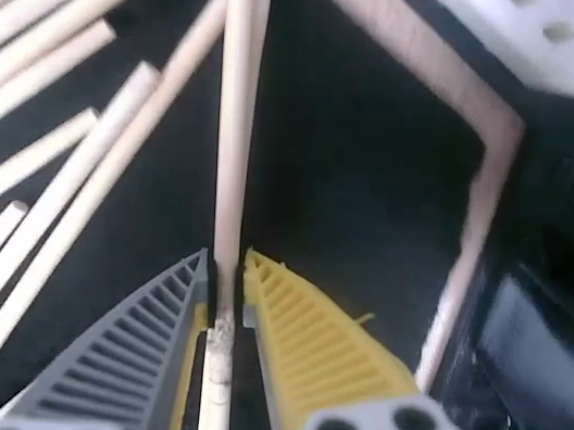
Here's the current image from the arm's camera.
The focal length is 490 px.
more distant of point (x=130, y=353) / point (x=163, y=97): point (x=163, y=97)
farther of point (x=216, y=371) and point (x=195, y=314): point (x=216, y=371)
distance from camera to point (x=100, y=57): 12.8cm
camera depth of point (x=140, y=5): 12.4cm
